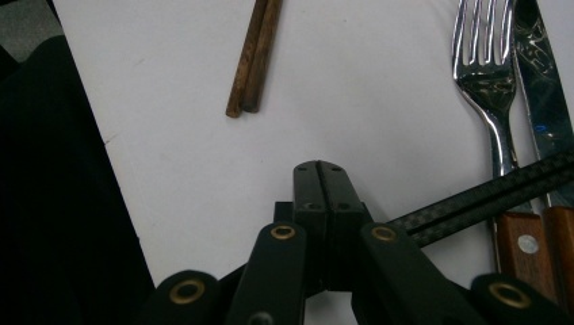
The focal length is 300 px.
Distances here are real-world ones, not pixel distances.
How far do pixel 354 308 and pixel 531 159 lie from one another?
9.1cm

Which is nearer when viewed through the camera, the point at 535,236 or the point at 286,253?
the point at 286,253

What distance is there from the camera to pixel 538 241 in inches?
3.69

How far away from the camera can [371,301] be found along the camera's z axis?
63mm

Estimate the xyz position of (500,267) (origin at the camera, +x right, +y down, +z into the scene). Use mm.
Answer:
(71, 35, 97)

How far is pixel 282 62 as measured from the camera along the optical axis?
0.141 metres

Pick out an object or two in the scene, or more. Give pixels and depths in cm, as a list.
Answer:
- fork (485, 67): 12.4 cm
- wooden-handled knife (540, 87): 11.5 cm
- black chopsticks (488, 197): 10.0 cm

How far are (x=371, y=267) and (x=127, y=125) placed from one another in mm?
129

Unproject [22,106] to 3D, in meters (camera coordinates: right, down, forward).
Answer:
(-0.196, -0.042, 0.217)

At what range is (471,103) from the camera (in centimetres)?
12.0

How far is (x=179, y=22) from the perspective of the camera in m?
0.160

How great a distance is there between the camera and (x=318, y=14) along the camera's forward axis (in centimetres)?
14.8

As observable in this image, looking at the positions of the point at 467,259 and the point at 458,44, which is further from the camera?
the point at 458,44

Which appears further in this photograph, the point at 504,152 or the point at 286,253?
the point at 504,152

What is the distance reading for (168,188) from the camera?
12.6 cm

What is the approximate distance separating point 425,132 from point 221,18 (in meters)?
0.118

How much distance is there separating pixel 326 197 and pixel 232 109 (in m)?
0.070

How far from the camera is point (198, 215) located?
12.0cm
